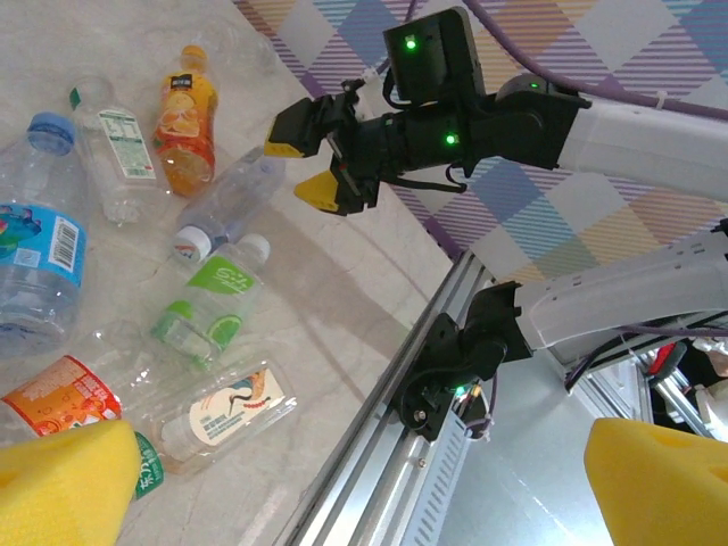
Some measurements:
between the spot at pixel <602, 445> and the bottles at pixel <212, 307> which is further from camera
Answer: Probably the bottles at pixel <212, 307>.
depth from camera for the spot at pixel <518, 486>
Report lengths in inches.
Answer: It's roughly 22.7 in from the lens.
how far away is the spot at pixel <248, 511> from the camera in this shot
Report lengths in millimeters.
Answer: Roughly 350 mm.
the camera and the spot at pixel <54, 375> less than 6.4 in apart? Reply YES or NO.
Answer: NO
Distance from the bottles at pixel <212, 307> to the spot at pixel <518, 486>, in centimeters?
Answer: approx 46.7 cm
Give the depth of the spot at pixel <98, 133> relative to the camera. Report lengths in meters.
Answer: Approximately 0.370 m.
